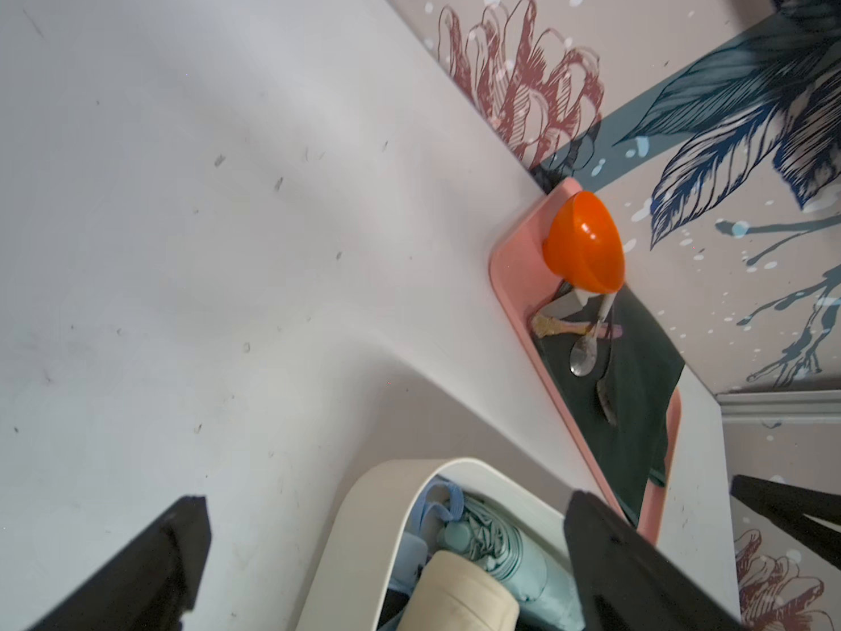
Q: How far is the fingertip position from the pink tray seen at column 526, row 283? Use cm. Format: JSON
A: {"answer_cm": 36.9}
